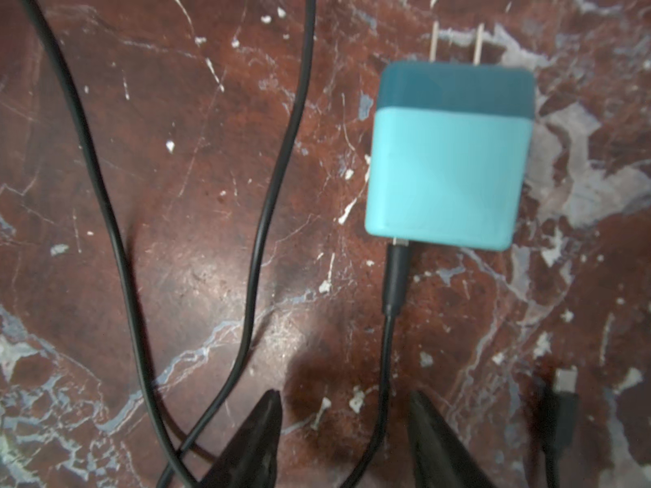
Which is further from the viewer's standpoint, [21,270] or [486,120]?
[21,270]

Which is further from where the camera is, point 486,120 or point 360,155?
point 360,155

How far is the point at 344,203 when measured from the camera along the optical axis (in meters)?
0.102

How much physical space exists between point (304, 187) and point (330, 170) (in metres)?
0.011

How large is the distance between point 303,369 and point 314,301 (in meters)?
0.024

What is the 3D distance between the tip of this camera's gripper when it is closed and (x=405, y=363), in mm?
25

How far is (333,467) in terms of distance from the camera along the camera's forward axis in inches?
4.03

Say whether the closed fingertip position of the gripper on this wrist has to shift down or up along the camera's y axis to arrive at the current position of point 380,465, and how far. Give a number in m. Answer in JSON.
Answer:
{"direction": "down", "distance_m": 0.025}

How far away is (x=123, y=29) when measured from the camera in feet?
0.384

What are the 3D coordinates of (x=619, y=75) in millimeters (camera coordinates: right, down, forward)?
(98, -52, 85)

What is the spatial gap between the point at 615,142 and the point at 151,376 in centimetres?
18.9

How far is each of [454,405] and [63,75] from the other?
0.649 feet

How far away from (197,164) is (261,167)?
0.026 meters

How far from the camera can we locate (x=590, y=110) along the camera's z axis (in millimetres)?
87

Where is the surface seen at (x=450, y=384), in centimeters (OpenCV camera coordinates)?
(4.5, 4.7, 9.5)

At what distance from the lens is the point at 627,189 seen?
0.279 ft

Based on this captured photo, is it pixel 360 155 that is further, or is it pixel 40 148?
pixel 40 148

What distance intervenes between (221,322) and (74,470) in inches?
3.54

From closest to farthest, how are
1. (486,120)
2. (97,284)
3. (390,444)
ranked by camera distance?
(486,120) → (390,444) → (97,284)

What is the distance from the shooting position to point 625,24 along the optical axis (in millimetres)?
85

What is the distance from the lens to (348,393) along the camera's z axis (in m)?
0.101

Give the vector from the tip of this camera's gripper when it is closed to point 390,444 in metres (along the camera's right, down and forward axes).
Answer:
(0.018, 0.017, 0.004)

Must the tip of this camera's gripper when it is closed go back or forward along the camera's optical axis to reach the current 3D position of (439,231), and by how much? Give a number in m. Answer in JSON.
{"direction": "back", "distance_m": 0.019}

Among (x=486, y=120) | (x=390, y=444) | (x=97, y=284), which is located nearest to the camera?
(x=486, y=120)

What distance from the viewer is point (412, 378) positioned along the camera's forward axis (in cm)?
9.7

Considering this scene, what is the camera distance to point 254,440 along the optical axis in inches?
2.84

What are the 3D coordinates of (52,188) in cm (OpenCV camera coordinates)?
(-11.5, -2.2, 12.3)
